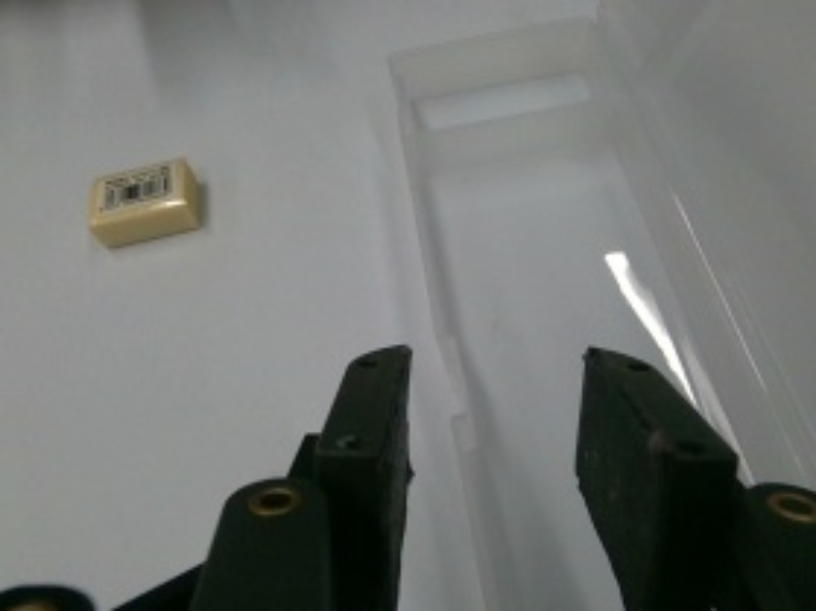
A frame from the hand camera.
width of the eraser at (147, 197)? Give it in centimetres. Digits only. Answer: 2.4
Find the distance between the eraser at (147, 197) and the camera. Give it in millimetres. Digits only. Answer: 206
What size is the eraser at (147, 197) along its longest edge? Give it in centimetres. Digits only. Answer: 3.4
